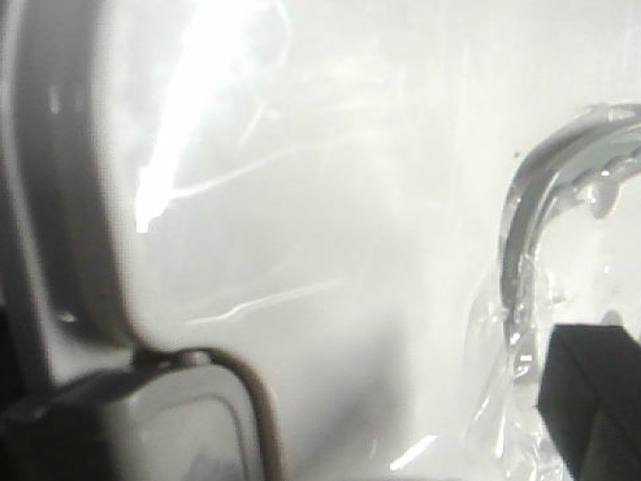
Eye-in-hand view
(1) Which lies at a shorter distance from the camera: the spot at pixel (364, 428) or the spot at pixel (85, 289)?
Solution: Looking at the spot at pixel (364, 428) and the spot at pixel (85, 289), the camera sits closer to the spot at pixel (85, 289).
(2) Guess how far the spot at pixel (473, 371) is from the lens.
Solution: From where the picture was taken, the spot at pixel (473, 371) is about 6.0 in away.
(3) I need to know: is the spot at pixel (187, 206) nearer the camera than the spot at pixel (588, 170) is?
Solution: yes
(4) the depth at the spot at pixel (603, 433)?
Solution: Measured from the camera, the spot at pixel (603, 433) is 3.4 in away.
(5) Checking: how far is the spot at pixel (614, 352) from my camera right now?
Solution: The photo places the spot at pixel (614, 352) at a depth of 3.8 in.
